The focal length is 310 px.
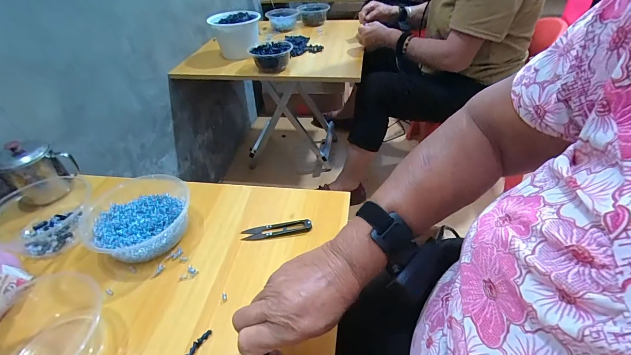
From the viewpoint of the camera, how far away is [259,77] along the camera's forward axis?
92.3cm

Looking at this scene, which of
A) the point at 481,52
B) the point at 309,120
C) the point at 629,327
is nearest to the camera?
the point at 629,327

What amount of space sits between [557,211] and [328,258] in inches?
7.41

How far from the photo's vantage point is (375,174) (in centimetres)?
126.6

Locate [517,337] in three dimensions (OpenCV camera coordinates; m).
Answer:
(0.118, 0.093, 0.182)

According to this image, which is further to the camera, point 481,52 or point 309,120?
point 309,120

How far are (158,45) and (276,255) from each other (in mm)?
835

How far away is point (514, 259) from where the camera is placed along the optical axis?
0.624ft

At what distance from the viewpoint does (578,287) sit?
15.2cm

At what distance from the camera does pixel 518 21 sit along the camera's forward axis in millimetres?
810

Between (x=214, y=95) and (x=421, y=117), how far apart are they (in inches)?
32.42

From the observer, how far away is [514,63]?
0.896 meters

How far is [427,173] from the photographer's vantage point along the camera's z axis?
31.3 centimetres

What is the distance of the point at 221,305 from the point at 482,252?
0.301m

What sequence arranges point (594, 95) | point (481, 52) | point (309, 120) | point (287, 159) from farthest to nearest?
point (309, 120), point (287, 159), point (481, 52), point (594, 95)

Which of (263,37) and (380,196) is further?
(263,37)

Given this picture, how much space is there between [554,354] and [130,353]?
15.30 inches

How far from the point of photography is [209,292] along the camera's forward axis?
0.392 metres

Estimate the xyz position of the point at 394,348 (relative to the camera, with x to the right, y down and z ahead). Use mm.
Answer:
(110, 238, 435)

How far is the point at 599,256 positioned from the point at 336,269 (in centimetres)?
19.3

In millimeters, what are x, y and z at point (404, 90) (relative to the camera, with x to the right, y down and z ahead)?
(287, -281, 999)

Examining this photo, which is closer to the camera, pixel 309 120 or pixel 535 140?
pixel 535 140

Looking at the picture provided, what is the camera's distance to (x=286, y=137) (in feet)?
5.060
